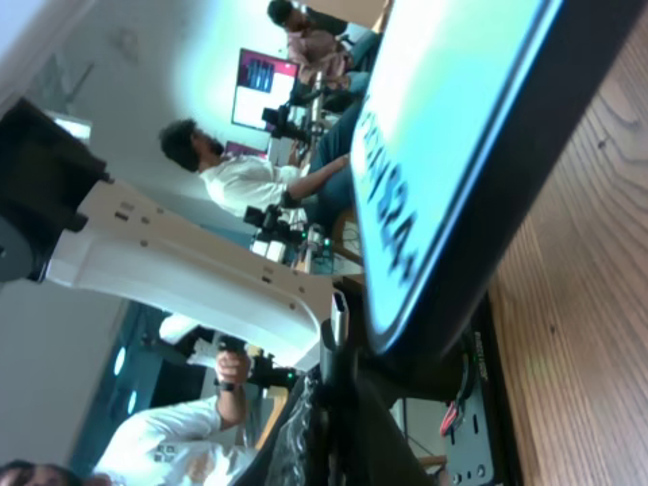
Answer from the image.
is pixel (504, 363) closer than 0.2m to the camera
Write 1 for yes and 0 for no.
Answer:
0
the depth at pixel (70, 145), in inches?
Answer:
11.5in.
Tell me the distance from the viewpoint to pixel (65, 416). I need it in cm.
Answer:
It's about 358.0cm away.
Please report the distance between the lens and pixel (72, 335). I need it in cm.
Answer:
That's 382.8cm.
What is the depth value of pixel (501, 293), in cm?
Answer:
It's about 40.9cm away.
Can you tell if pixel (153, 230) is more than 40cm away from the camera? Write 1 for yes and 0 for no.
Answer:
0
